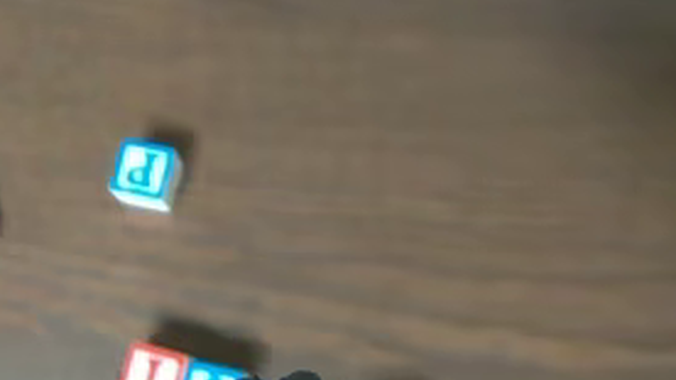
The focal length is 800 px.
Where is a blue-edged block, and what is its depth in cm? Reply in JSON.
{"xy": [150, 167], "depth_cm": 42.8}
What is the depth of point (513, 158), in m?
0.45
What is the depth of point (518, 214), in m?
0.44
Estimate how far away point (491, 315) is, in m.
0.42
